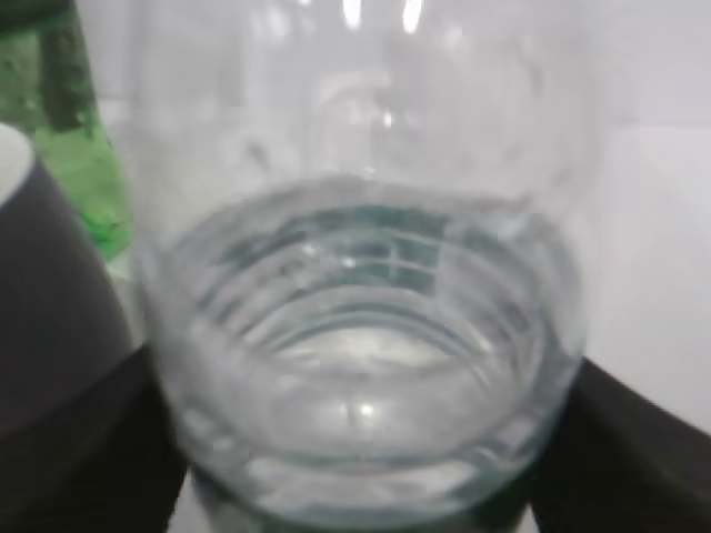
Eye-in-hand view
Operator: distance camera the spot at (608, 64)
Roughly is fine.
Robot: 304 mm from the camera.
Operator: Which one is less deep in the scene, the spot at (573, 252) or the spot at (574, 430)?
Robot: It's the spot at (574, 430).
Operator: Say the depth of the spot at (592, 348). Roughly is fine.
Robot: It's about 173 mm away.
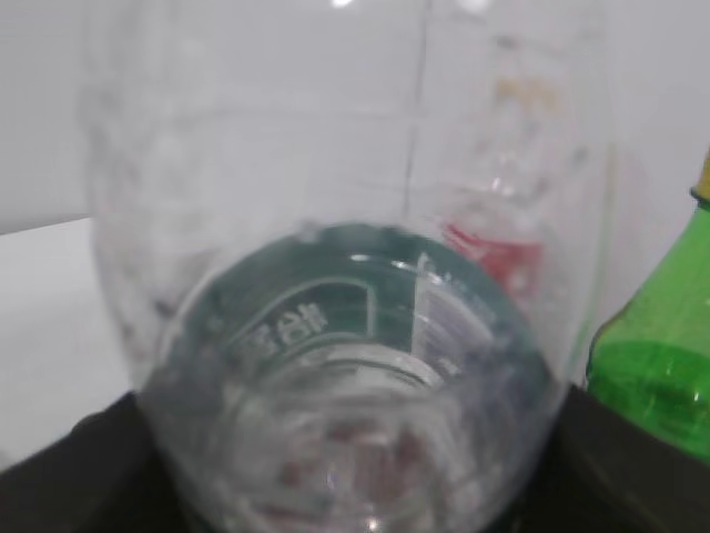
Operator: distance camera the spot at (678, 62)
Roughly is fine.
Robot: 343 mm from the camera.
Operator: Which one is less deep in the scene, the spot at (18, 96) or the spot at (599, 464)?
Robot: It's the spot at (599, 464).
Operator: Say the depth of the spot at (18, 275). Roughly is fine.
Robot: It's about 455 mm away.
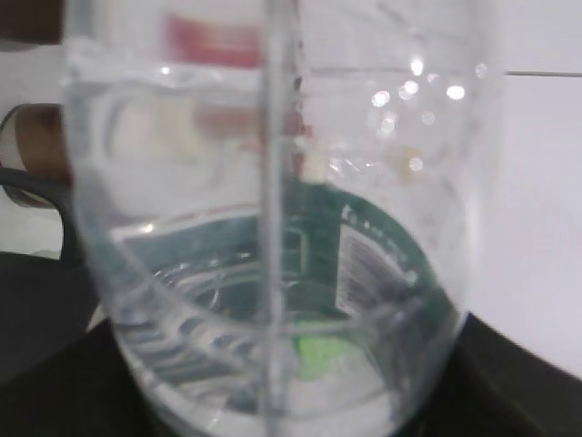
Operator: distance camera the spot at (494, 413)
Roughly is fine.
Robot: 63 mm from the camera.
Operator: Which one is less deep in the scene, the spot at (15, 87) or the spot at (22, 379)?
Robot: It's the spot at (22, 379).
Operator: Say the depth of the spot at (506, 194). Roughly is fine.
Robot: It's about 479 mm away.
